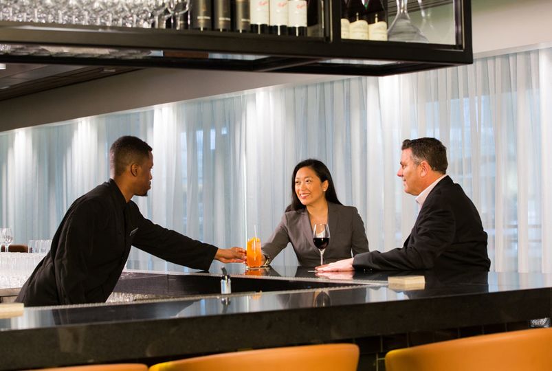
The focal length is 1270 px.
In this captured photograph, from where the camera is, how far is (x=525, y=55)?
31.0ft

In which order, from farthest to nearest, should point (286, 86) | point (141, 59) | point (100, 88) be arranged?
point (100, 88) > point (286, 86) > point (141, 59)

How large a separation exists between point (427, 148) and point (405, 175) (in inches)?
7.3

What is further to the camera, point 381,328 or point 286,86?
point 286,86

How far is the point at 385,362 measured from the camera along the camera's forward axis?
368 cm

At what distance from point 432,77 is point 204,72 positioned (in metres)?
3.25

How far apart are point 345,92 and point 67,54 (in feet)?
24.4

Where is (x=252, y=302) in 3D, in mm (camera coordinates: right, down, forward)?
(-68, 340, 3682)

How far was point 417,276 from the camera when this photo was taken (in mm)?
4436

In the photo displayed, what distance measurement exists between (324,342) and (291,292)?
1.82ft

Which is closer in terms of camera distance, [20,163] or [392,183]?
[392,183]

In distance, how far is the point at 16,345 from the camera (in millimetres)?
2912

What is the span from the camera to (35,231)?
17364 millimetres

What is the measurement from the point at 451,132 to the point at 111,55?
6183mm

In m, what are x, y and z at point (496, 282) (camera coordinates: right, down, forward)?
(0.78, 0.34, 4.45)

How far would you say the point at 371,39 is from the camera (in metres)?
4.38

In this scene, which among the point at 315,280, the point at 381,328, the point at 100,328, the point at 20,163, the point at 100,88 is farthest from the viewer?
the point at 20,163

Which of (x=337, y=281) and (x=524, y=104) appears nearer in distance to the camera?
(x=337, y=281)

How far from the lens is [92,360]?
9.88 feet

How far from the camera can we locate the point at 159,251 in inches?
260

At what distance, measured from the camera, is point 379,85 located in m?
11.0

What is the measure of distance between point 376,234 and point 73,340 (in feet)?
26.7

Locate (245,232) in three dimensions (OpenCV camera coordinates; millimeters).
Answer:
(-318, 484, 13026)
